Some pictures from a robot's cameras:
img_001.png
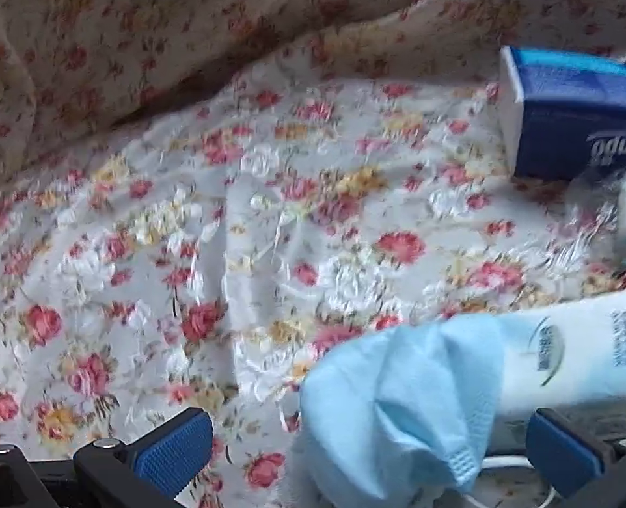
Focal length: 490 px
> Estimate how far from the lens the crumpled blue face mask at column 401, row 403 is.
It's 5.5 inches away.
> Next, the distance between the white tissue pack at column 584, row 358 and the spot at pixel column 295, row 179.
It's about 8.5 inches.
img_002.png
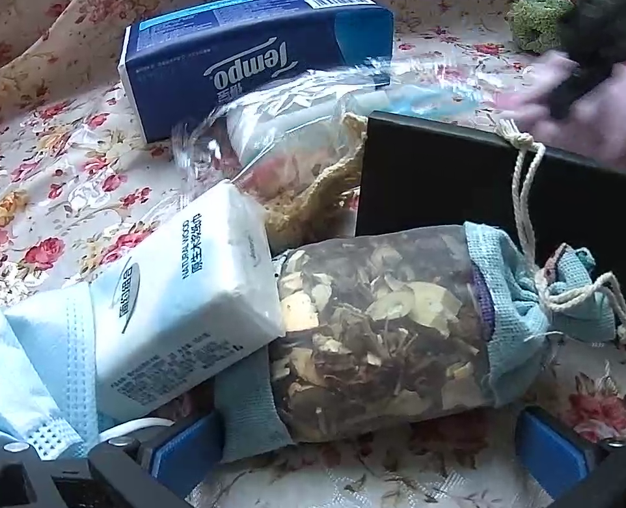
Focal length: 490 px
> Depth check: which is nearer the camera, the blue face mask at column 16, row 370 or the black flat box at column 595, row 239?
The blue face mask is the nearer one.
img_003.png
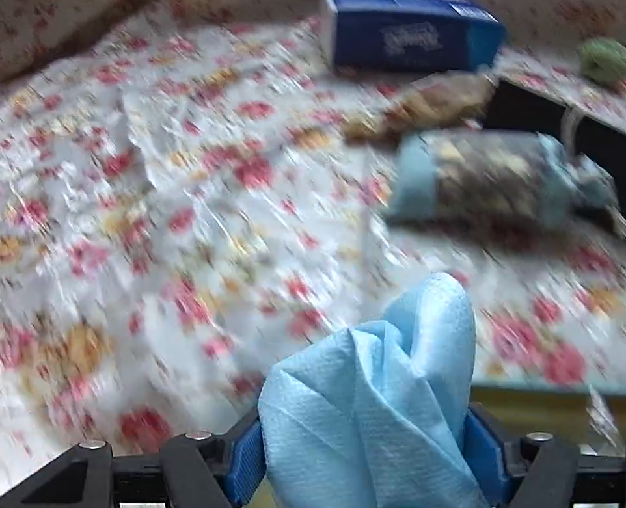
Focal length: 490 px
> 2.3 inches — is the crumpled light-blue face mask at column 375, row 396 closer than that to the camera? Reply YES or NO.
NO
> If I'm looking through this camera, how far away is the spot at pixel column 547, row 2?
19.0 inches or so.
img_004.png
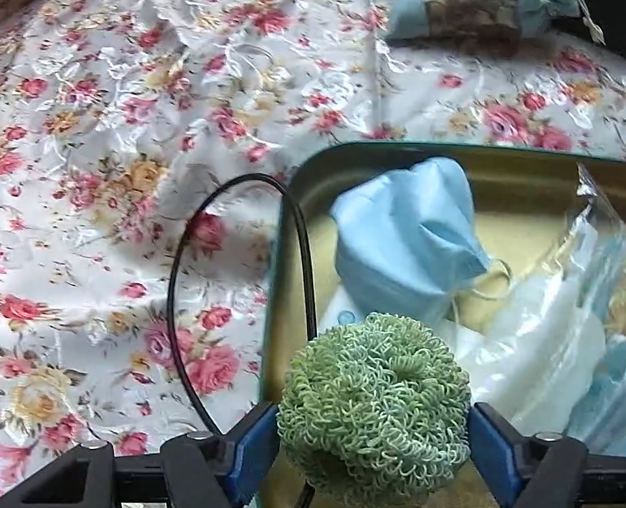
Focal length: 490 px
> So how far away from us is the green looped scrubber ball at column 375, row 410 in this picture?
4.7 inches or so.
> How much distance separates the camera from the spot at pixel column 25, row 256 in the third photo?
Looks like 10.0 inches.
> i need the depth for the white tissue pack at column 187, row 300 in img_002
Roughly 5.1 inches from the viewpoint.
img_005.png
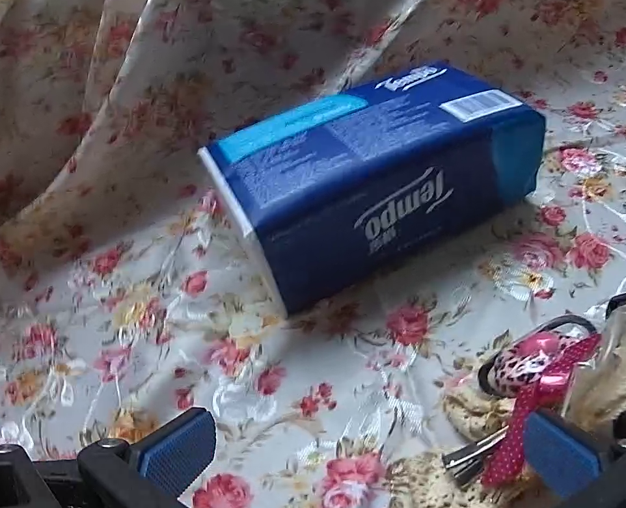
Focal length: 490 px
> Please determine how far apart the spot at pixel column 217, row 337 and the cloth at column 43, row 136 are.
8.2 inches
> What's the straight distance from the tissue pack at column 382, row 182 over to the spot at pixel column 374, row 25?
Roughly 7.0 inches.
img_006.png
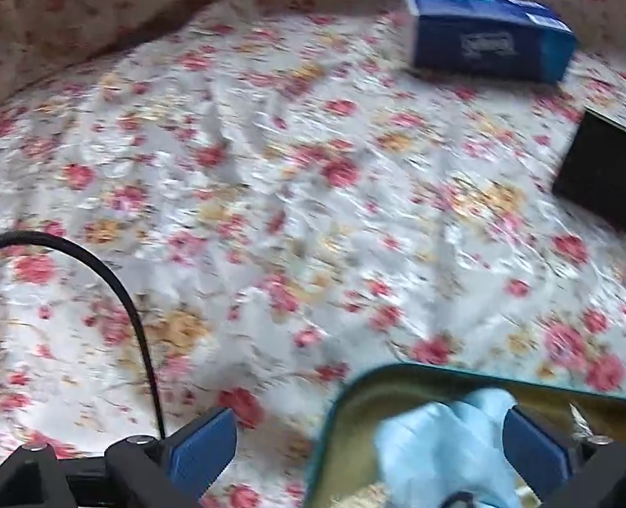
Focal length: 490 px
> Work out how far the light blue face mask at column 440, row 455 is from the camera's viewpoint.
7.2 inches.
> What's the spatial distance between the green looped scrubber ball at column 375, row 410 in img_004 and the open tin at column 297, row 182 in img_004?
Just about 5.8 inches.
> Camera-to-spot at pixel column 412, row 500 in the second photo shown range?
5.3 inches.
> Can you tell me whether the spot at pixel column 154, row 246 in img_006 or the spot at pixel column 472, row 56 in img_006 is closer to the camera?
The spot at pixel column 154, row 246 in img_006 is closest.
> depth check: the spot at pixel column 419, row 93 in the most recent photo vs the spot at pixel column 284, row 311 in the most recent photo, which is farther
Probably the spot at pixel column 419, row 93 in the most recent photo.
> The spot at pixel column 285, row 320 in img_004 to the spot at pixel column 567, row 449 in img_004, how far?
Roughly 5.9 inches.
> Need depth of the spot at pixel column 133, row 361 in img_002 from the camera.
About 5.3 inches.
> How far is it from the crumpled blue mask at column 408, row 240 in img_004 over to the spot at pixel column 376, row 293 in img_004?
1.0 inches or so.
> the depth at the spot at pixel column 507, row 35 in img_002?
I'd estimate 15.0 inches.
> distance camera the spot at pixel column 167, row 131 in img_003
The camera is 13.0 inches from the spot at pixel column 167, row 131 in img_003.
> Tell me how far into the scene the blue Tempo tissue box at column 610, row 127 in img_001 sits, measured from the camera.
It's about 9.4 inches away.
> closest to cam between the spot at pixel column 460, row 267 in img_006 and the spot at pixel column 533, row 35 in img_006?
The spot at pixel column 460, row 267 in img_006 is closer.
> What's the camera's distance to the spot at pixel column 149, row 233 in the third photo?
About 10.3 inches.
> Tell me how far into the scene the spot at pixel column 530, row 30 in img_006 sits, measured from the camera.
Looks like 14.8 inches.
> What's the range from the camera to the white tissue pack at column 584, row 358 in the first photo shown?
Roughly 5.8 inches.
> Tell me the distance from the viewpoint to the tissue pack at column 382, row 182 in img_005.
I'd estimate 8.1 inches.
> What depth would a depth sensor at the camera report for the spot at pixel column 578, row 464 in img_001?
Close to 3.5 inches.
